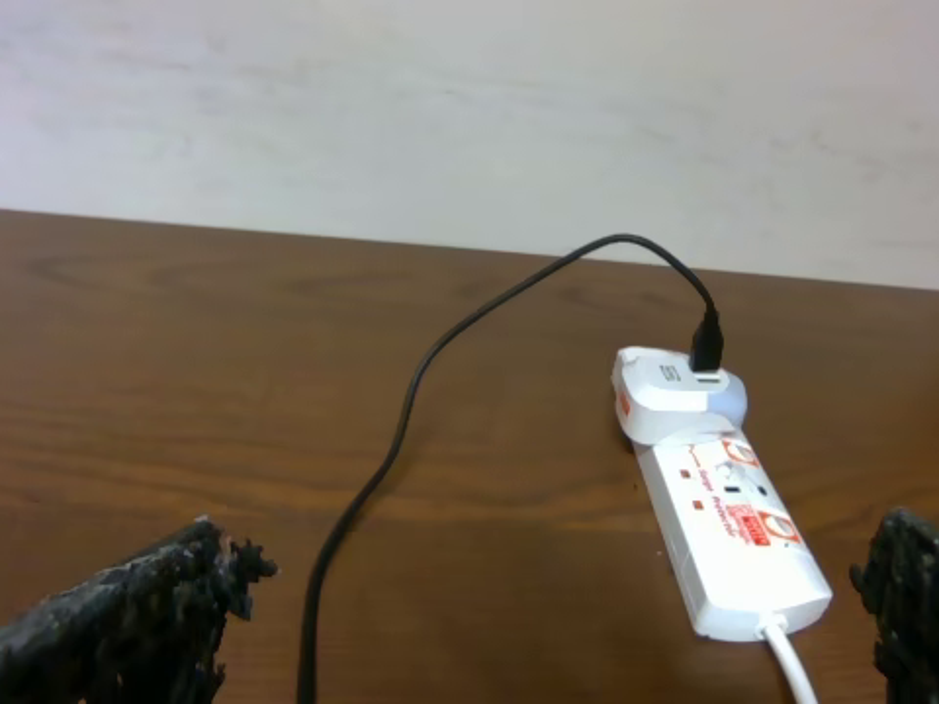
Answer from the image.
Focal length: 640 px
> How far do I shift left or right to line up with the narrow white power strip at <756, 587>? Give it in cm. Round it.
right by 10
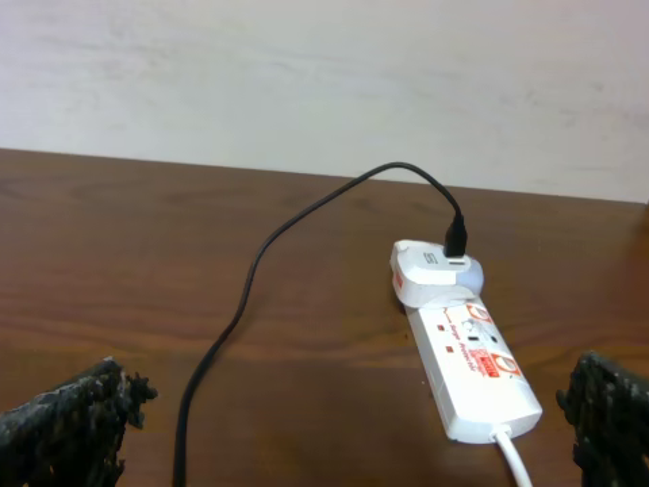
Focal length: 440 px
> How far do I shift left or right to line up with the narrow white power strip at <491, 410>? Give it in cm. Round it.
right by 10
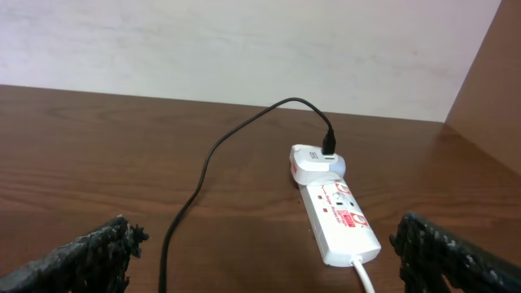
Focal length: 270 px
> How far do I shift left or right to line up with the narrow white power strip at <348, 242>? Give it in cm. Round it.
right by 9
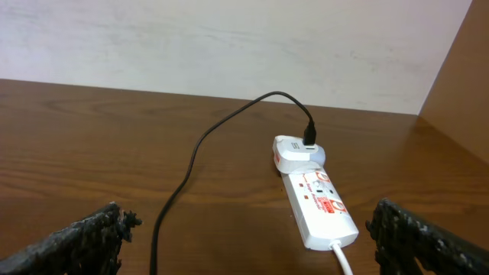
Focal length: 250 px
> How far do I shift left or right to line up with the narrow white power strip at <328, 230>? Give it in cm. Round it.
right by 10
